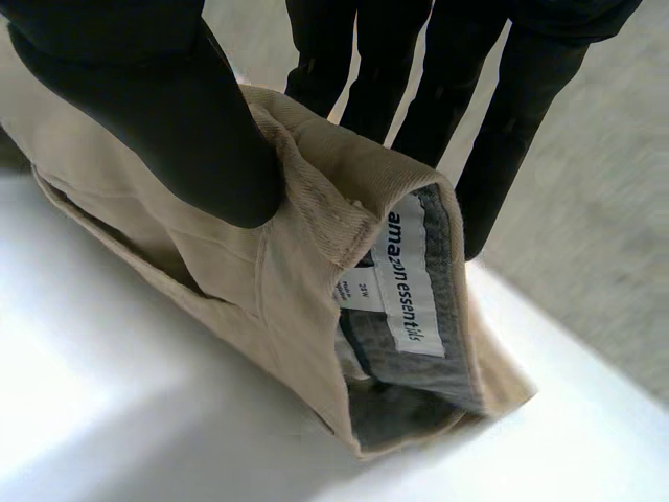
What's the distance to the spot at pixel (628, 140) from the camera position?
a: 525 millimetres
b: 3715 millimetres
c: 1008 millimetres
d: 1935 millimetres
-> a
Given the spot at pixel (544, 248) and the spot at pixel (194, 394), return the one closer to the camera.
a: the spot at pixel (194, 394)
b: the spot at pixel (544, 248)
-> a
Can you estimate how far the spot at pixel (628, 140) is from the spot at pixel (528, 334)?
a: 132 millimetres
b: 599 millimetres
c: 62 millimetres
d: 281 millimetres
-> d
What distance separates the spot at pixel (404, 463) from the camera?
a: 123 millimetres
b: 252 millimetres
-> b
How far into the scene is the spot at pixel (560, 221), counting from the camera?
a: 346 millimetres
b: 585 millimetres
c: 205 millimetres
-> b
What's the distance from my viewpoint to the spot at pixel (528, 334)?
a: 1461 millimetres
b: 2435 millimetres
c: 526 millimetres
d: 877 millimetres
-> c
